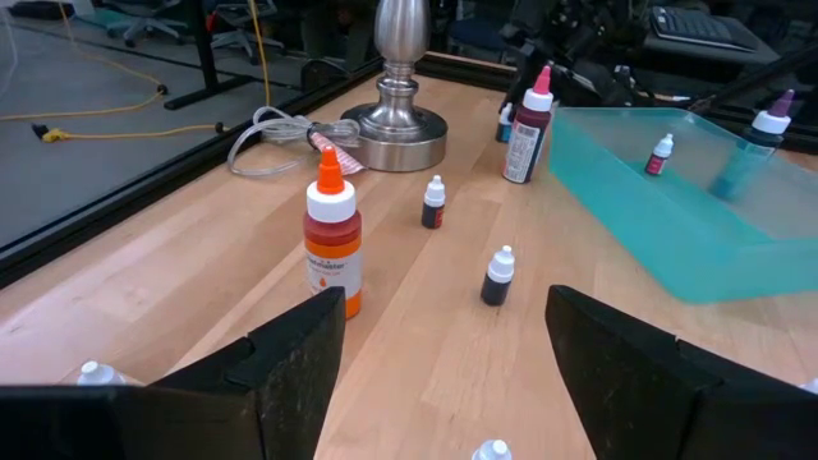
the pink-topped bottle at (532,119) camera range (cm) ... 41.3
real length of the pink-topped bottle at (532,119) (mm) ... 121
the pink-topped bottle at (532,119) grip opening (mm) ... 32
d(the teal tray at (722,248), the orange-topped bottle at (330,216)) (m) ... 0.270
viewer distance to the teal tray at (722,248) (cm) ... 28.7
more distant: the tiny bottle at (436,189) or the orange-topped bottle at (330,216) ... tiny bottle
